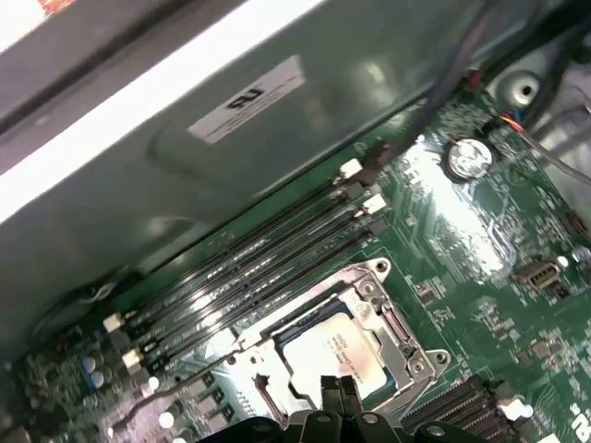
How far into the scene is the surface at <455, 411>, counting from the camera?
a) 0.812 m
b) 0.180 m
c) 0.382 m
b
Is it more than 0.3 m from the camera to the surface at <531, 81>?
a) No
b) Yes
a
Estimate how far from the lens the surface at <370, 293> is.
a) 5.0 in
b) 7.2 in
b
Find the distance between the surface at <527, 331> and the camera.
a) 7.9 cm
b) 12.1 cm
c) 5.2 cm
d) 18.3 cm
d
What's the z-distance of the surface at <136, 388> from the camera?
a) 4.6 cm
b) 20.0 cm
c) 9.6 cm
b
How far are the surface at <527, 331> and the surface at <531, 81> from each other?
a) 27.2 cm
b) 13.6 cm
b
